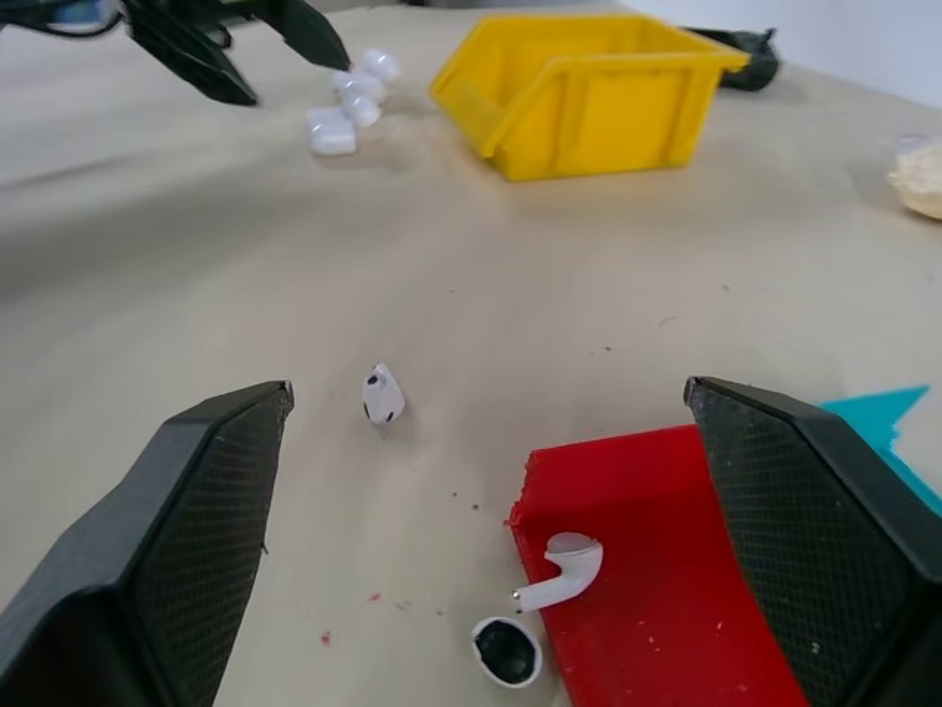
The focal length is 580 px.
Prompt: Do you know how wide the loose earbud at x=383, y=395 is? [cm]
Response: 1.6

